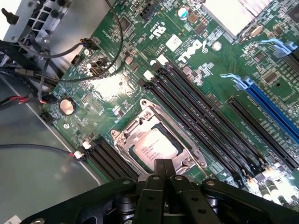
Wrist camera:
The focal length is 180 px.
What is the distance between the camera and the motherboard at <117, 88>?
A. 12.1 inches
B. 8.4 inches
B.
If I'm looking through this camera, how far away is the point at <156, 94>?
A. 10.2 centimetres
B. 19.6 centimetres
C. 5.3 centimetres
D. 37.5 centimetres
B.
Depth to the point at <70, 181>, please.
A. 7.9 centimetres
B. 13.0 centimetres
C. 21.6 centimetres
C.
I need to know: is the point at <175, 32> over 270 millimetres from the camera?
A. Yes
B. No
B.
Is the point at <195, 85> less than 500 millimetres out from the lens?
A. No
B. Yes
B.
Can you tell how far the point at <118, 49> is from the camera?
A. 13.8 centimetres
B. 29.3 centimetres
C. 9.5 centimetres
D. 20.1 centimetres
D.
